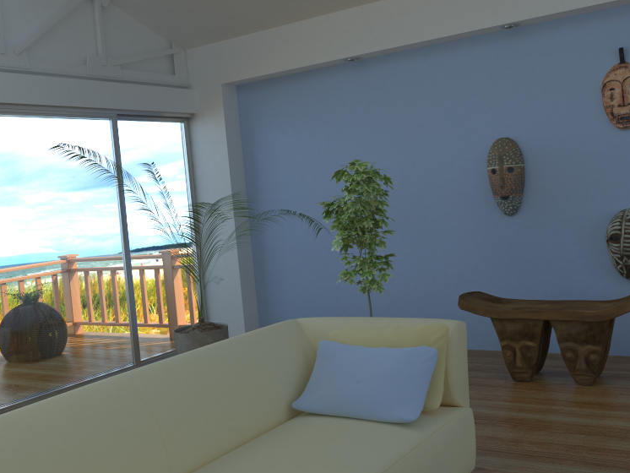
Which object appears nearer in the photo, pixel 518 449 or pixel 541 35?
pixel 518 449

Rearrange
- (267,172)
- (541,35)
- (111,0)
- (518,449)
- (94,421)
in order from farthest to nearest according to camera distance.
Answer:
(267,172)
(111,0)
(541,35)
(518,449)
(94,421)

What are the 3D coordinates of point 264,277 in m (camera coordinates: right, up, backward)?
(-0.43, -0.35, -6.37)

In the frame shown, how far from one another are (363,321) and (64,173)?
288 centimetres

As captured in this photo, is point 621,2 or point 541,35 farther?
point 541,35

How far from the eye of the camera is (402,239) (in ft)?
18.5

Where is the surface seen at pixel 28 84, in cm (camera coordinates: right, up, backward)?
(-193, 102, -491)

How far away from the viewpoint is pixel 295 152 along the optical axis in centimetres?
608

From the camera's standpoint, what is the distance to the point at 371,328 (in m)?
3.15

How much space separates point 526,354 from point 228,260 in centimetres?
273

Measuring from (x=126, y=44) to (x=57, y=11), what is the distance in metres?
0.67

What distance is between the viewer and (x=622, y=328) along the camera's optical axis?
193 inches

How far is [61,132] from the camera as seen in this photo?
17.1 feet

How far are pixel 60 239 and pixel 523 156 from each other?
3237mm

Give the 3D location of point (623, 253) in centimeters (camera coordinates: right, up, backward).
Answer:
(189, -10, -468)

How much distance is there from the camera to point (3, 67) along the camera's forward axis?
4.81 meters

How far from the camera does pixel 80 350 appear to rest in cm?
529

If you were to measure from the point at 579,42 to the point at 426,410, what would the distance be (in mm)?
2982

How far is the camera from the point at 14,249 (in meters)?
4.87

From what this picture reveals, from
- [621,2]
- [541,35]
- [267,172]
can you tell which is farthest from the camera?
[267,172]

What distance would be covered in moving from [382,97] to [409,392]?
3235 mm

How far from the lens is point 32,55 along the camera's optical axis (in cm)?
507

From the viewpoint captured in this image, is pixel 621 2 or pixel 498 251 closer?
pixel 621 2
